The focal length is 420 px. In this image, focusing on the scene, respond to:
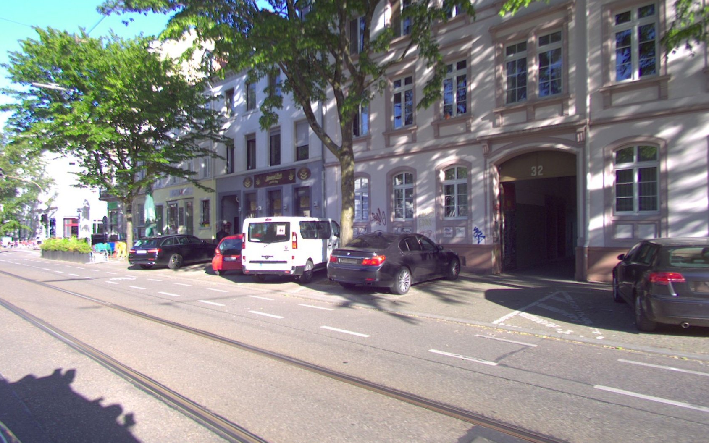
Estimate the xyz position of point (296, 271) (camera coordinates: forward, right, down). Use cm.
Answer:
(1169, -165, 137)

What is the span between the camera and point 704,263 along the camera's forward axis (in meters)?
6.38

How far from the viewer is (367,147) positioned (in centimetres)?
1757

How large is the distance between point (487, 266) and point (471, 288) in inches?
115

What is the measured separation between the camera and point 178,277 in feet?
51.6

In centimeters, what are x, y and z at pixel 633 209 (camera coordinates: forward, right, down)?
(1210, 776, -32)

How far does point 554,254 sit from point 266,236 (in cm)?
1404

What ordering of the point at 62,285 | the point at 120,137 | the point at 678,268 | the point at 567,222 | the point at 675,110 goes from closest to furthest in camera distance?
the point at 678,268, the point at 675,110, the point at 62,285, the point at 120,137, the point at 567,222

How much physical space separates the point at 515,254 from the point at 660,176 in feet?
16.9

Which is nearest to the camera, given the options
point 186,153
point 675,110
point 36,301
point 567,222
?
point 36,301

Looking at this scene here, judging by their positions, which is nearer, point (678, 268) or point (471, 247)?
point (678, 268)

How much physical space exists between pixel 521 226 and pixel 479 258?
295 centimetres

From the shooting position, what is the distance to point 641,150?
1203cm

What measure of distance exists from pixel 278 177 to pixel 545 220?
12.6 metres

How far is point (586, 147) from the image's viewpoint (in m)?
12.4

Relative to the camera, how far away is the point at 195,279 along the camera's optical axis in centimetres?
1472

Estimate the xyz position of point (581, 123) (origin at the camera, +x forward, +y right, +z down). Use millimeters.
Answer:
(12242, 6405, -2686)

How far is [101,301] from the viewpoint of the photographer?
9.38 m

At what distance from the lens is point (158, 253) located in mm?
17080

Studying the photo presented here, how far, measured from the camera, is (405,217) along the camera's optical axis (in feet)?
54.5

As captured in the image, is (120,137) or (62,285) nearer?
(62,285)

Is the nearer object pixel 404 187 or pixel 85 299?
pixel 85 299

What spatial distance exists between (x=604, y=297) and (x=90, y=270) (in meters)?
21.3
